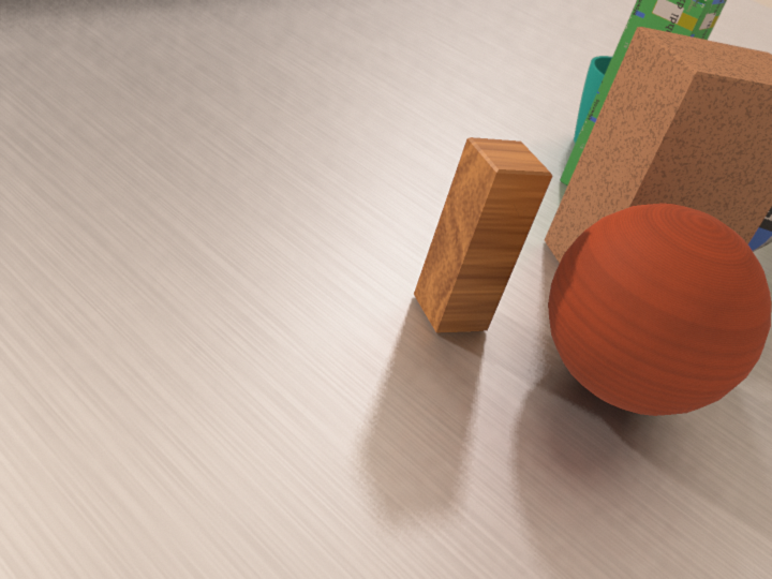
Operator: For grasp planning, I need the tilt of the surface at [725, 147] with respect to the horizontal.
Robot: Roughly 90 deg
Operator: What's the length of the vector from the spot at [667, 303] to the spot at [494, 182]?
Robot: Roughly 0.060 m
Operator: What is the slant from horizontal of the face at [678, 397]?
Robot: Roughly 77 deg
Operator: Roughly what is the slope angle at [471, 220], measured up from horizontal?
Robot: Roughly 90 deg
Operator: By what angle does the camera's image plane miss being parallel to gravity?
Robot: Roughly 34 deg
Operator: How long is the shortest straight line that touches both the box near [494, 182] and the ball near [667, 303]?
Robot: Roughly 0.013 m
